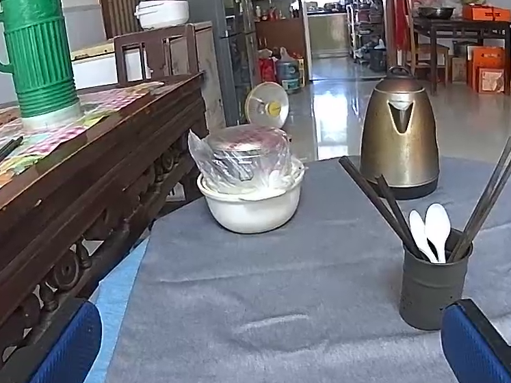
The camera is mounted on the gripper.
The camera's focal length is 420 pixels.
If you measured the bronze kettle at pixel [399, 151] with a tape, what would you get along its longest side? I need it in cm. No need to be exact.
24 centimeters
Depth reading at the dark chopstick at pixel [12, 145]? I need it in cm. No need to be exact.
63 centimeters
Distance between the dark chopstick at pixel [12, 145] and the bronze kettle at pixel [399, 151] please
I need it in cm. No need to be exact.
68 centimeters
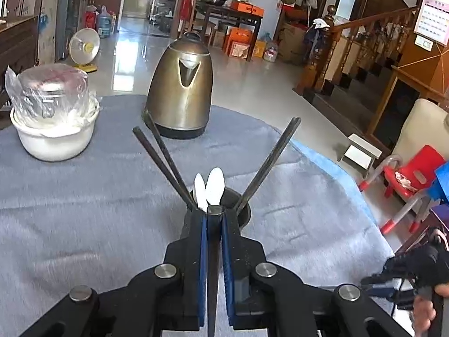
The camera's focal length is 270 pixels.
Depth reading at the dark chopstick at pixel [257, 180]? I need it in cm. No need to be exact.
34 centimeters
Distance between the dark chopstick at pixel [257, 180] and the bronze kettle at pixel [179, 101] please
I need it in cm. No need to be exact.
30 centimeters
